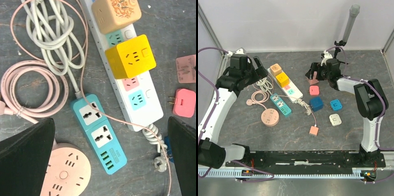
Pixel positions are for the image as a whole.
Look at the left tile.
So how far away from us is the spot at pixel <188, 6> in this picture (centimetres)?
45.9
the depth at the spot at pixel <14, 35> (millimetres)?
320
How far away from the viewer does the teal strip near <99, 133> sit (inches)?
14.4
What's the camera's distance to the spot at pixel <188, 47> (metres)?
0.464
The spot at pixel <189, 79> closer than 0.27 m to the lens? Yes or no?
No.
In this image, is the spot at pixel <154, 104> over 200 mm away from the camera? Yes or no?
Yes.
